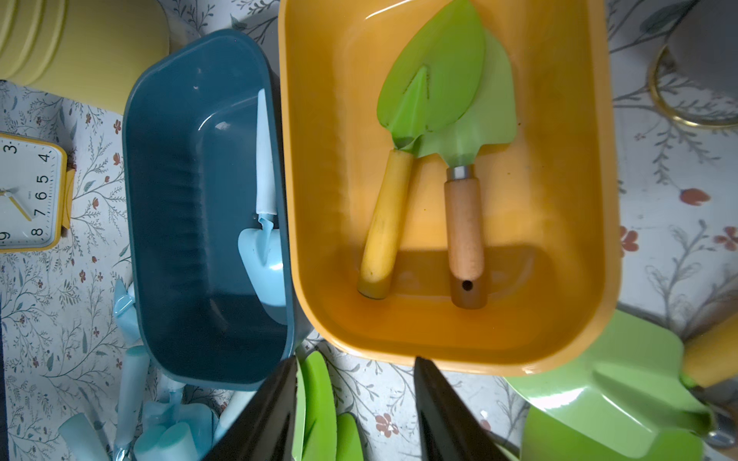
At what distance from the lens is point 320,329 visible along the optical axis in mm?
159

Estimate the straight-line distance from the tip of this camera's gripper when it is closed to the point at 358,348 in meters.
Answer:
0.058

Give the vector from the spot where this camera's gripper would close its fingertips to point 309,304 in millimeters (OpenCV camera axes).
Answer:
(-31, -5, 66)

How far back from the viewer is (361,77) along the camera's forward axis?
216mm

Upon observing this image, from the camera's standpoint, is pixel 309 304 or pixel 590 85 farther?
pixel 309 304

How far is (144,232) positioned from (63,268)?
11.68 inches

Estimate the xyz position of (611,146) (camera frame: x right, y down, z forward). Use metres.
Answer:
(0.108, -0.032, 0.110)

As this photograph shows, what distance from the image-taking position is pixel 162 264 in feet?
0.798

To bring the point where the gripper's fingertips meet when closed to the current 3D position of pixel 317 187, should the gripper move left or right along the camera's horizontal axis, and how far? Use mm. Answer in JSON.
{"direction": "left", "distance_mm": 31}

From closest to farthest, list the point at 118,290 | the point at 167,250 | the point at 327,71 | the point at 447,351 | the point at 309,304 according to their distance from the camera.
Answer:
the point at 447,351
the point at 309,304
the point at 327,71
the point at 167,250
the point at 118,290

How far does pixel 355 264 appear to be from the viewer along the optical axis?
0.708 ft

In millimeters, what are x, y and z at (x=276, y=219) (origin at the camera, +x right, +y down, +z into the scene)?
(-70, -6, 221)

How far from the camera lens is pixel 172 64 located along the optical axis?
0.688ft

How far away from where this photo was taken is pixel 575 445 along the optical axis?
0.157 m

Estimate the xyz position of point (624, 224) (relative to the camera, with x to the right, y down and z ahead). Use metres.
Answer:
(0.164, -0.001, 0.159)

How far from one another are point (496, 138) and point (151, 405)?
0.387 meters

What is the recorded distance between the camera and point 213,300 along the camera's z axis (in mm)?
274

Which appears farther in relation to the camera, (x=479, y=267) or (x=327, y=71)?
(x=327, y=71)

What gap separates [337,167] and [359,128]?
3.6cm

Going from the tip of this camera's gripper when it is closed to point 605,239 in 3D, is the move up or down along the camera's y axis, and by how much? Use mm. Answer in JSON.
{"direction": "up", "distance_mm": 45}

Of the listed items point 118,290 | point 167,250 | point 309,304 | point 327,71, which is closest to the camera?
point 309,304

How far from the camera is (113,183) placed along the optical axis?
1.124ft

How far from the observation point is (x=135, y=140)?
235 mm

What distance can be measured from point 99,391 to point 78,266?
6.55 inches

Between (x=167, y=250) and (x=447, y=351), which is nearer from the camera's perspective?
(x=447, y=351)

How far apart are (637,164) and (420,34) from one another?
0.159 m

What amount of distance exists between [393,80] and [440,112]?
1.92 inches
